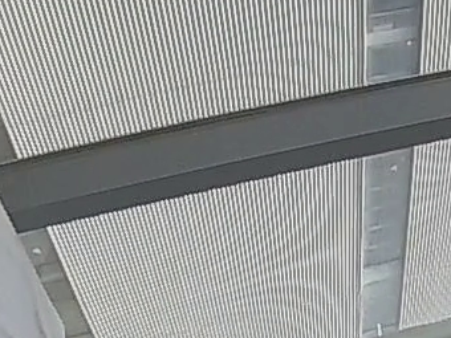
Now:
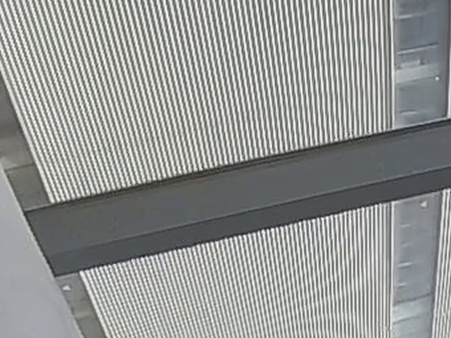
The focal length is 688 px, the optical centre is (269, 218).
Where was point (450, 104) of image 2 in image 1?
[421, 65]
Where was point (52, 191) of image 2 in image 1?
[19, 149]
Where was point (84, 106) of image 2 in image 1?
[52, 64]
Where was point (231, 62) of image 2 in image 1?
[195, 16]
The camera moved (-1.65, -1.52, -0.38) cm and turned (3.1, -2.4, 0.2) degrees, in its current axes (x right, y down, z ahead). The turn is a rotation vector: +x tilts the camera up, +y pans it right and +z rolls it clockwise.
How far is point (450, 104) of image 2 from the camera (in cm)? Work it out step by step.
In image 1: (421, 65)
Lens distortion: too large to triangulate
Depth ≈ 159.2 cm
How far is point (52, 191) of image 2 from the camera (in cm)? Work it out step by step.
In image 1: (19, 149)
Lens distortion: too large to triangulate
Depth ≈ 149.7 cm
